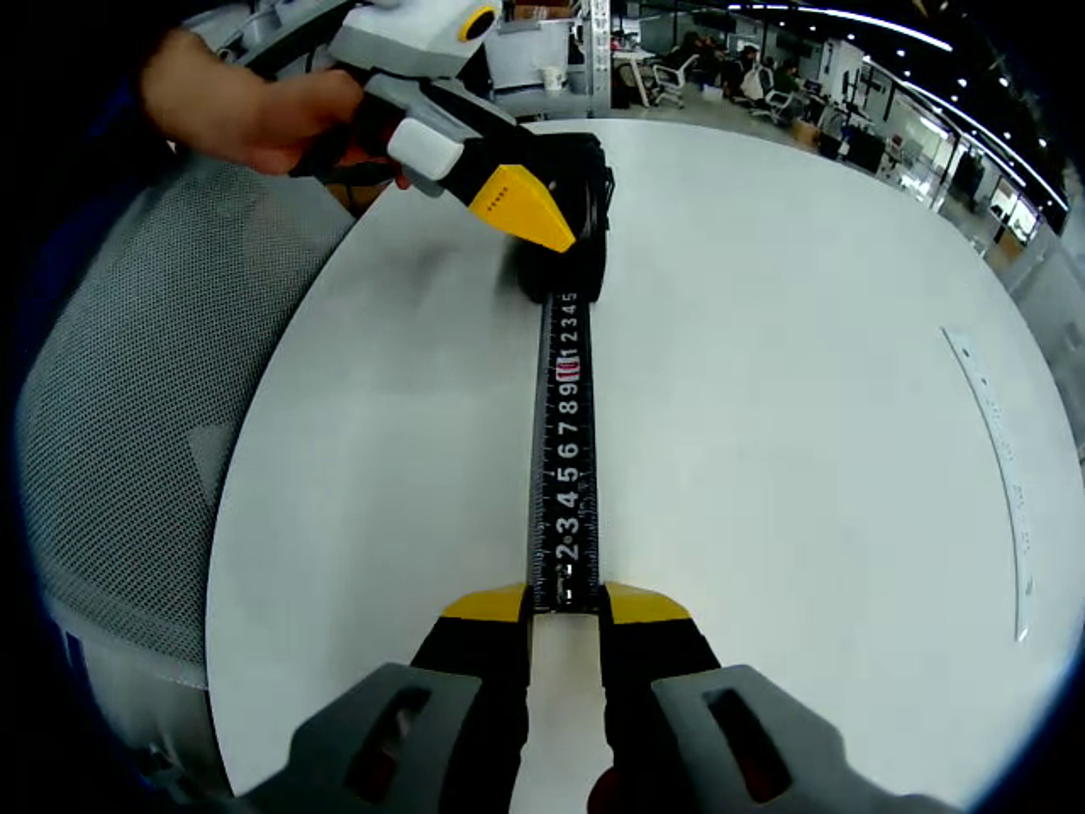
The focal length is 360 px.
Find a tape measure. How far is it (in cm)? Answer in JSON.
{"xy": [563, 563], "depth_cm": 11.3}
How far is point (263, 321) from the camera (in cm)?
22.0
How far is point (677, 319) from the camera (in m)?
0.188
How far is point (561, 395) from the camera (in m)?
0.152
